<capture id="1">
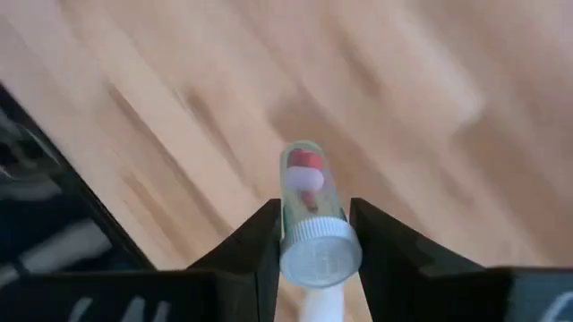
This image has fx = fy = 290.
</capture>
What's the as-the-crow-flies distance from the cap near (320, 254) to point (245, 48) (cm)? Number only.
19.6
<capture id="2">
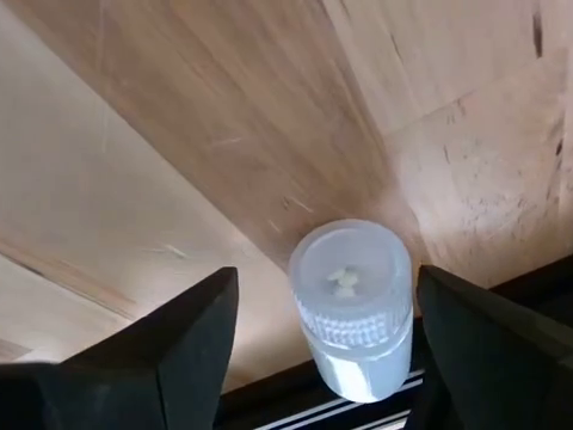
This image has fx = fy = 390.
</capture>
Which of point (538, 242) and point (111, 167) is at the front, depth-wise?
point (111, 167)
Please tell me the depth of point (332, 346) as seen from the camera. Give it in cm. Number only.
10.6
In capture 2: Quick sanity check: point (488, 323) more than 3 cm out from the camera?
yes
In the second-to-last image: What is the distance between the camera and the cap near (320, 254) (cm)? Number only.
8.3
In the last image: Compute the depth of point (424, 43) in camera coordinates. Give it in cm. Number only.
6.9
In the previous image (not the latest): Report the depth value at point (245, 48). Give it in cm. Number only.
23.4
